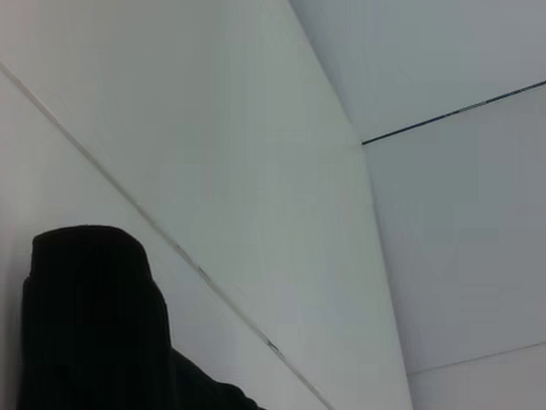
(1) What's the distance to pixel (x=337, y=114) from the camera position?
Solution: approx. 102.4 centimeters
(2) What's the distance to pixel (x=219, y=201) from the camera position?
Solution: approx. 51.7 centimeters
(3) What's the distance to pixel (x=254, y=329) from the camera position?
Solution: approx. 50.9 centimeters
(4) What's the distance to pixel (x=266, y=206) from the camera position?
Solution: approx. 61.3 centimeters
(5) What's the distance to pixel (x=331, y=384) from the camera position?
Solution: approx. 63.5 centimeters
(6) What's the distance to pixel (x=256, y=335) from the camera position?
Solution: approx. 51.1 centimeters
